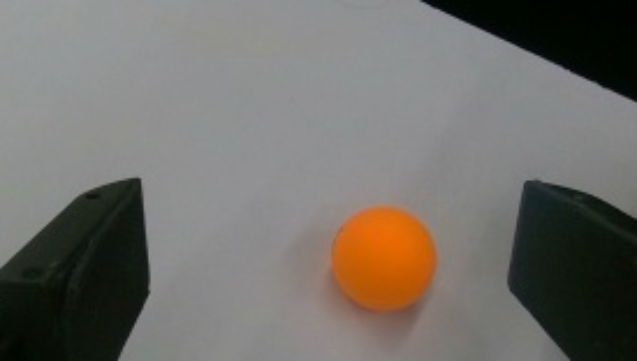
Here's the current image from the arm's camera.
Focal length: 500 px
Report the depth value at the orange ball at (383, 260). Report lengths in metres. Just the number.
0.182

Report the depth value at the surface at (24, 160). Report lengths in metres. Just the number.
0.210

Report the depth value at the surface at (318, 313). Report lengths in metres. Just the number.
0.198

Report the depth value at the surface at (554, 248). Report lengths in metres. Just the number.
0.092

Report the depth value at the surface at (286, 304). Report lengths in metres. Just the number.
0.198

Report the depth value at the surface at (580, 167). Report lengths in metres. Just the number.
0.292

